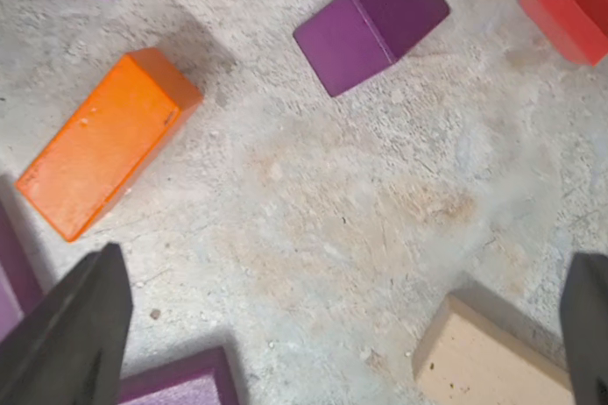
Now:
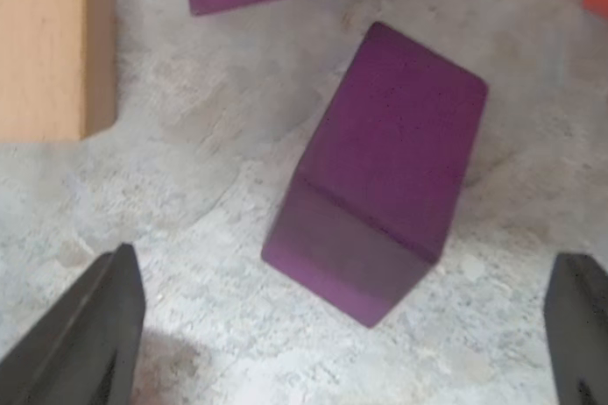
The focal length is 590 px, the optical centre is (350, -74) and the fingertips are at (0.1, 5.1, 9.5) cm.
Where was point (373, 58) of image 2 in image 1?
out of view
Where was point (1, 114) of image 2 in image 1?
out of view
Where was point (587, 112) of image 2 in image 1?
[492, 53]
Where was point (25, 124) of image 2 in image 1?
out of view
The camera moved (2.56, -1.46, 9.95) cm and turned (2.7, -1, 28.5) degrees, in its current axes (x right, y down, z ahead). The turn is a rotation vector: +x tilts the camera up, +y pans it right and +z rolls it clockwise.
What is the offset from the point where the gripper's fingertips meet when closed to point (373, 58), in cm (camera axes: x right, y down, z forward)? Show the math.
Match in image 1: out of view, so can't triangulate
Depth by eye ≈ 12.7 cm
Right of the camera ≈ 0.5 cm
Down from the camera ≈ 2.6 cm
From the fingertips = (right, down, depth) - fingertips = (0.5, 2.6, 12.7) - (0.1, 5.1, 9.5) = (0.4, -2.5, 3.2) cm
Between the fingers? no
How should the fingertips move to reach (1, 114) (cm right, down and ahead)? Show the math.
Match in image 1: out of view, so can't triangulate
Depth by eye ≈ 12.9 cm
Right of the camera ≈ -7.6 cm
Down from the camera ≈ 3.8 cm
From the fingertips = (right, down, depth) - fingertips = (-7.6, 3.8, 12.9) - (0.1, 5.1, 9.5) = (-7.7, -1.3, 3.4) cm
Between the fingers? no
